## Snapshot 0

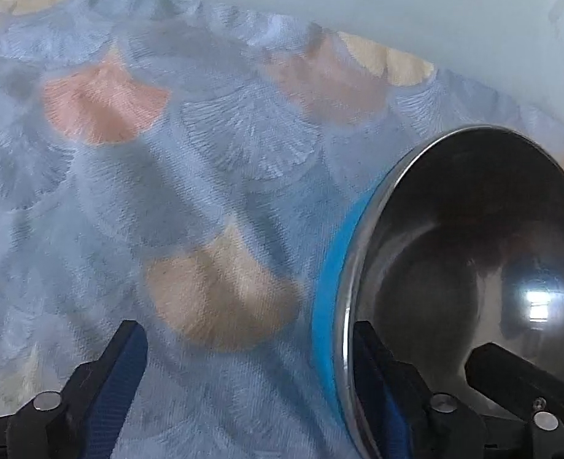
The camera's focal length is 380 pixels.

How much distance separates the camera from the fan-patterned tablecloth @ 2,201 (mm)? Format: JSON {"estimate_mm": 120}
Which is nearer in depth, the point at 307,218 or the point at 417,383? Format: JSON {"estimate": "point at 417,383"}
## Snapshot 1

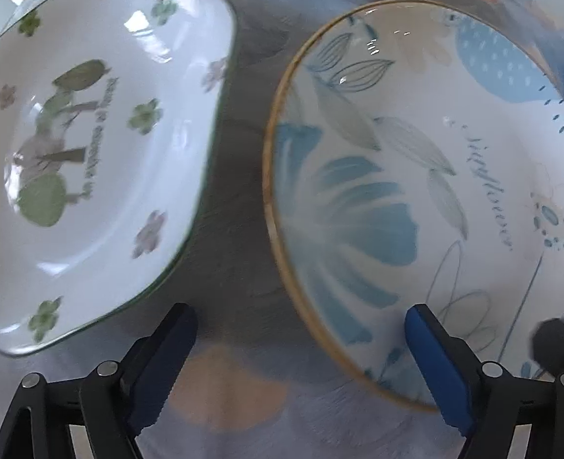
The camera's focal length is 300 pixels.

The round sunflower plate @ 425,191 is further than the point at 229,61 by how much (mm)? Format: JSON {"estimate_mm": 39}
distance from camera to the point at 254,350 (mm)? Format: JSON {"estimate_mm": 119}
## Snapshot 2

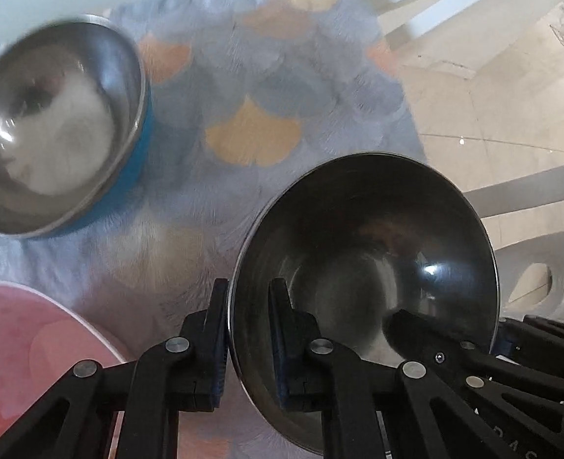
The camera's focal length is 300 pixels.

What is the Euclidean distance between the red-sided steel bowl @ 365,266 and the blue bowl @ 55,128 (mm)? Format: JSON {"estimate_mm": 194}
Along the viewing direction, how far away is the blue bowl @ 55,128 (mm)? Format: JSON {"estimate_mm": 132}
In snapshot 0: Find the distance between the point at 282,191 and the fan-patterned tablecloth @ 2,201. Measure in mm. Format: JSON {"estimate_mm": 113}
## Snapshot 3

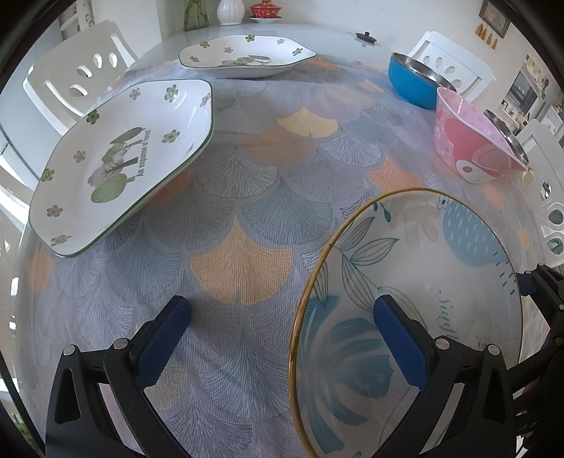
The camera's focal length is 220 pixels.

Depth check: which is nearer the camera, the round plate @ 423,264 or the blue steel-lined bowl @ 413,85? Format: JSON {"estimate": "round plate"}
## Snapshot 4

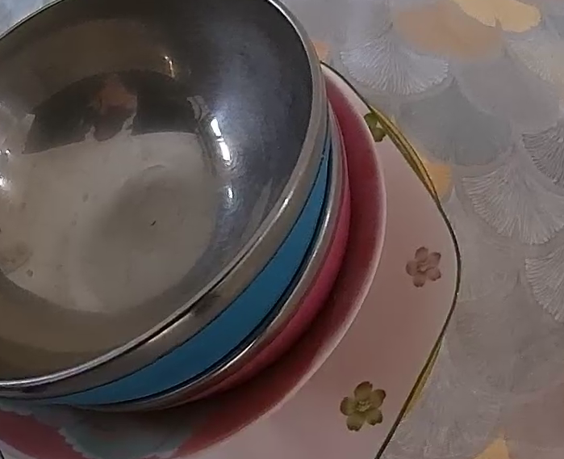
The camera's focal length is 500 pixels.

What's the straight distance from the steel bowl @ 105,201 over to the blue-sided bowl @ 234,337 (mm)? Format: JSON {"estimate_mm": 65}
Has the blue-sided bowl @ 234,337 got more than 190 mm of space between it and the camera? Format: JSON {"estimate": false}
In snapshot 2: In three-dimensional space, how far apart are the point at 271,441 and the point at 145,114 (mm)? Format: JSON {"estimate_mm": 197}
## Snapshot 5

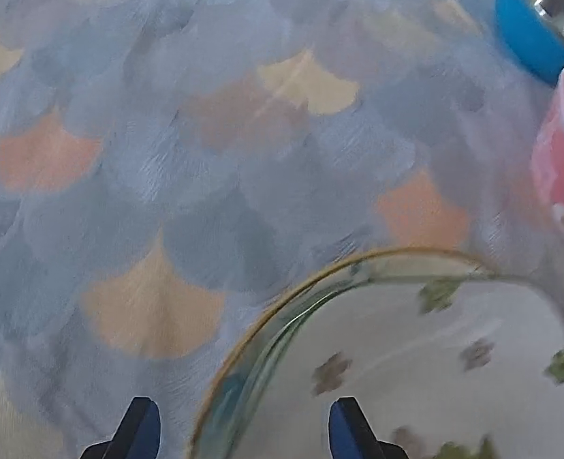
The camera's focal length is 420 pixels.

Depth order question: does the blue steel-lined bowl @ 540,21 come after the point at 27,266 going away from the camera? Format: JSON {"estimate": true}
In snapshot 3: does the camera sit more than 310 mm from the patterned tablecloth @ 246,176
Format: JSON {"estimate": false}
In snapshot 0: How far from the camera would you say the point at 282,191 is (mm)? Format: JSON {"estimate_mm": 148}
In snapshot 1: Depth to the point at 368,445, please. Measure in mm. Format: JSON {"estimate_mm": 116}
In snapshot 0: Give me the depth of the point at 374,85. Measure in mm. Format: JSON {"estimate_mm": 168}
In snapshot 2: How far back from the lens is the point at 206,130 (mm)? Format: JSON {"estimate_mm": 172}
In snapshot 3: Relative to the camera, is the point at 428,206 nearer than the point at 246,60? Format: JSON {"estimate": true}
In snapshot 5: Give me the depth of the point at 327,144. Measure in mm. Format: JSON {"estimate_mm": 212}
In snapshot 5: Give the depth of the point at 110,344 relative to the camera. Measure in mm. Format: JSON {"estimate_mm": 156}
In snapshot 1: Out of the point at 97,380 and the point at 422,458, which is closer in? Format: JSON {"estimate": "point at 97,380"}
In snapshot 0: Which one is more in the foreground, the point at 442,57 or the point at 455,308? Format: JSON {"estimate": "point at 455,308"}
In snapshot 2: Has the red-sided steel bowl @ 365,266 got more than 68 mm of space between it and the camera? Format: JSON {"estimate": true}
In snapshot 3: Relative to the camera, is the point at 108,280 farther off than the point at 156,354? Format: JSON {"estimate": true}
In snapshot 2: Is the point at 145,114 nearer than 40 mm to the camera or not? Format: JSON {"estimate": false}
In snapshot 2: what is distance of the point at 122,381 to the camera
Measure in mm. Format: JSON {"estimate_mm": 66}
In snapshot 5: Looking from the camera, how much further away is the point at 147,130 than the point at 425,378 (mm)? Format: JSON {"estimate_mm": 38}
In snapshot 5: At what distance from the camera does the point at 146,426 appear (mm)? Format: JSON {"estimate_mm": 97}
